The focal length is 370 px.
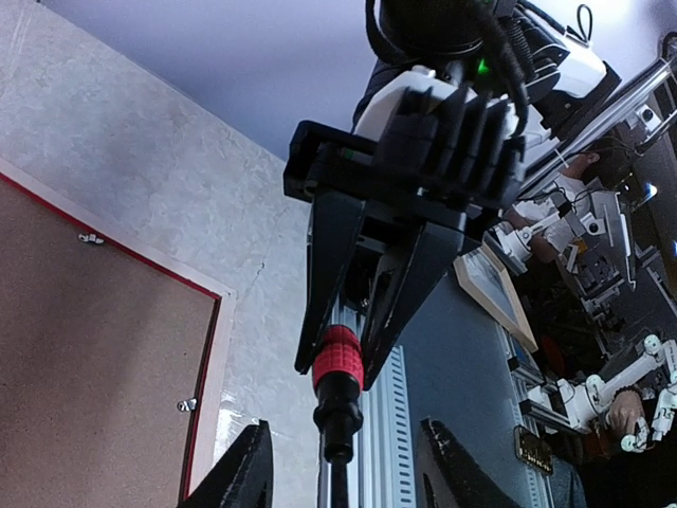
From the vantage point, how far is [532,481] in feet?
1.818

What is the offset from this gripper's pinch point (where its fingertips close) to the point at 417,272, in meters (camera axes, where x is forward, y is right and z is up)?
(0.058, 0.031, 0.043)

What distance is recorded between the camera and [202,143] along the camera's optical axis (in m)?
0.488

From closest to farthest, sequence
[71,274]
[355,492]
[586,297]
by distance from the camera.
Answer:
1. [71,274]
2. [355,492]
3. [586,297]

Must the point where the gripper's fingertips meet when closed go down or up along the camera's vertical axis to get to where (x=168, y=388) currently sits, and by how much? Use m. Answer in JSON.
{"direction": "down", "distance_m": 0.054}

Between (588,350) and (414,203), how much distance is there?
337.2cm

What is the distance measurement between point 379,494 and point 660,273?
12.491 feet

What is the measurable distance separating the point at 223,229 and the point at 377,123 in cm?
31.9

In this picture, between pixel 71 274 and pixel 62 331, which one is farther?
pixel 71 274

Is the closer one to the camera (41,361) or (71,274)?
(41,361)

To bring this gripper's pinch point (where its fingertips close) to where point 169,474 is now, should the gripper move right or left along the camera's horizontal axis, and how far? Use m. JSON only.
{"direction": "left", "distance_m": 0.123}

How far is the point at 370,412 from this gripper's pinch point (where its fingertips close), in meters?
0.335

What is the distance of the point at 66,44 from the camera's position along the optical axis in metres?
0.385

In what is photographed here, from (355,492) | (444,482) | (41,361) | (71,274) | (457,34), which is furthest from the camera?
(355,492)

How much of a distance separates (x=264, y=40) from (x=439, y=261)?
54.9cm

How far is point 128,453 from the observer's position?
8.11 inches

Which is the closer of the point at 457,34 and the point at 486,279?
the point at 457,34

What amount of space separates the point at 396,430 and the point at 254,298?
0.748ft

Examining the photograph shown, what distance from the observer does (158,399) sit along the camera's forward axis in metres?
0.247

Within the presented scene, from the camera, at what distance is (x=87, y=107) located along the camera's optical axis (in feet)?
1.190

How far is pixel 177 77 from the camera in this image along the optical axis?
571 mm

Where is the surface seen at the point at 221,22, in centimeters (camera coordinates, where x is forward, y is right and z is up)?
(51.3, -19.4, 38.1)

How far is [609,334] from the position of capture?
2.856m

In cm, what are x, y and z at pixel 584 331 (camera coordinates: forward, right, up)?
(278.2, 217.4, -68.3)

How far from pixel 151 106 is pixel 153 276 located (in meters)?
0.288

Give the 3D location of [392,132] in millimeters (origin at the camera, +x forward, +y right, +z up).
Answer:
(83, 12, 28)

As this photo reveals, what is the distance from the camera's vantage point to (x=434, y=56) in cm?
15.8
